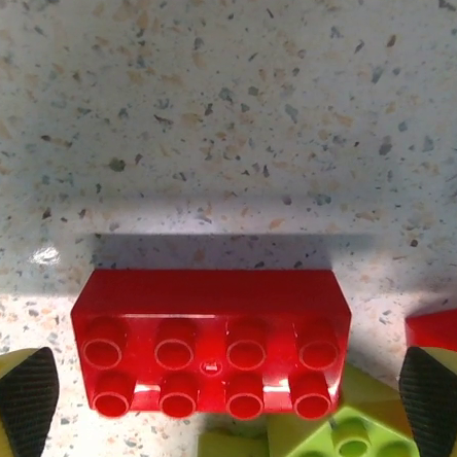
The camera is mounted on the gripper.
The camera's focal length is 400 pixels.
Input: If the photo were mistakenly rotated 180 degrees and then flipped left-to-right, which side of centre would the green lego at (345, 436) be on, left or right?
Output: Right
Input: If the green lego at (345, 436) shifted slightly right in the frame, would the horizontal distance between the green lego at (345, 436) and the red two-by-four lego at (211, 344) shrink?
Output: No
